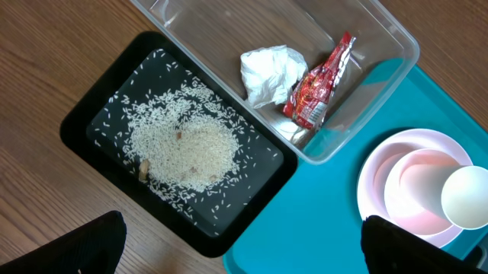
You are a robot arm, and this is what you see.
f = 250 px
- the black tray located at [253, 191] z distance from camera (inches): 14.5
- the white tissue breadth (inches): 3.3
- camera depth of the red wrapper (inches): 12.9
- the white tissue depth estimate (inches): 12.2
